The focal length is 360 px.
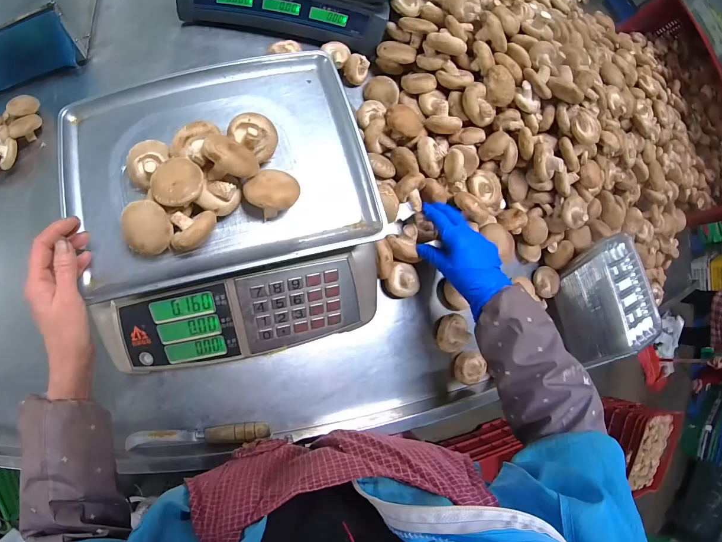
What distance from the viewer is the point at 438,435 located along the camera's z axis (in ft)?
4.480

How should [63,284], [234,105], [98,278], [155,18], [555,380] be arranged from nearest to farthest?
1. [63,284]
2. [98,278]
3. [555,380]
4. [234,105]
5. [155,18]

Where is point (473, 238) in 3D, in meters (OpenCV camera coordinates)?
(0.137, -0.038, 0.422)

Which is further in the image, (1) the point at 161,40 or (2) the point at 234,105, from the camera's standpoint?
(1) the point at 161,40

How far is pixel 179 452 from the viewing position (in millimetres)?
383

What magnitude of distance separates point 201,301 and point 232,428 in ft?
0.577

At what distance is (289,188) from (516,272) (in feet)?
1.413

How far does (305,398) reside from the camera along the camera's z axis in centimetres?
46.1

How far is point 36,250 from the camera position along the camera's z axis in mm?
206

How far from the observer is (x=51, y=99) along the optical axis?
0.370 m

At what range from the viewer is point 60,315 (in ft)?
0.677

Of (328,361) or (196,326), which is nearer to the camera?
(196,326)

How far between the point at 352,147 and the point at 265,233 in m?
0.133

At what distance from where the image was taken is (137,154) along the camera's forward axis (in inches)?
11.29

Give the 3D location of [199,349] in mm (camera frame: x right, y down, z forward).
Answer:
(-189, 95, 394)

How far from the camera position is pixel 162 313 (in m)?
0.356

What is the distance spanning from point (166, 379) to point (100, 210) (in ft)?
0.759

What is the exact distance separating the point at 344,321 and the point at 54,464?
35.3 cm

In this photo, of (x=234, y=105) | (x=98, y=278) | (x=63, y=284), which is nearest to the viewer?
(x=63, y=284)

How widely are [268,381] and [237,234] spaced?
20.8 centimetres

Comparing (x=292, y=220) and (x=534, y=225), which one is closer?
(x=292, y=220)

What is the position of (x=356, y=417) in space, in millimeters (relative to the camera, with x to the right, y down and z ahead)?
(1, 203, 479)

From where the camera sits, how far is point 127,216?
27.4 centimetres
